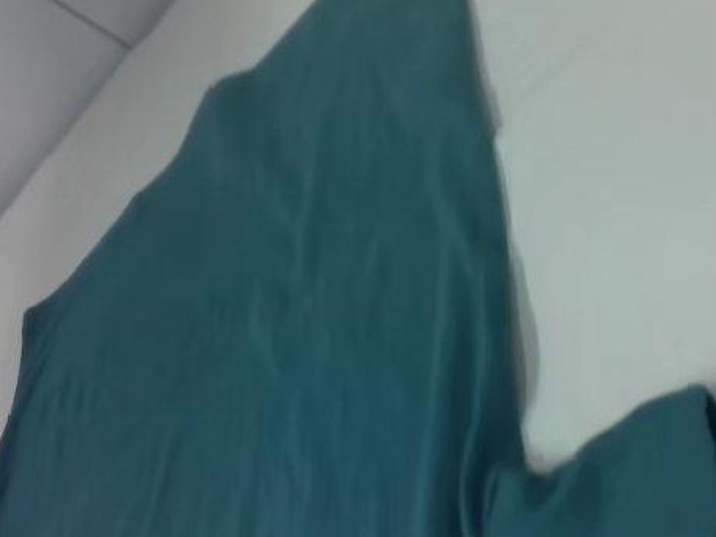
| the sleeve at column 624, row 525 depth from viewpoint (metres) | 0.245 |
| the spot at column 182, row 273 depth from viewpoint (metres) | 0.614 |
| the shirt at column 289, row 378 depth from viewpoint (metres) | 0.443 |
